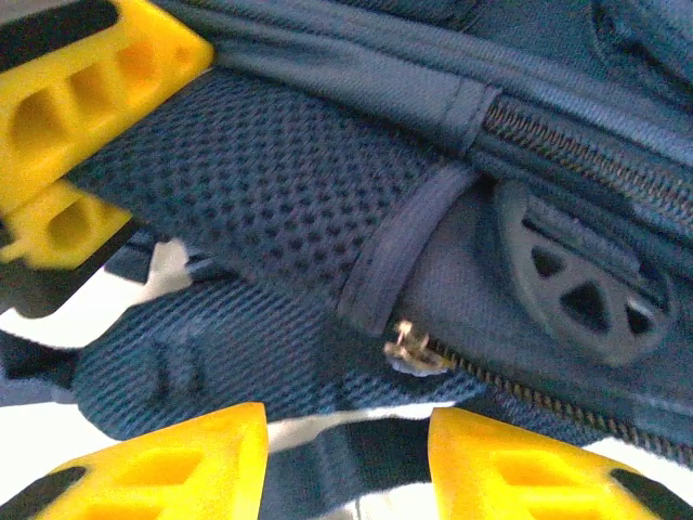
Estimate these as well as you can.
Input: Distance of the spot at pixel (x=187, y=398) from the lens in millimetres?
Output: ~160 millimeters
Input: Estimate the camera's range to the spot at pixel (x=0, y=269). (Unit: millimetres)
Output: ~70 millimeters
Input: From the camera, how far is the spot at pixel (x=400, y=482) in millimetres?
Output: ~138 millimeters
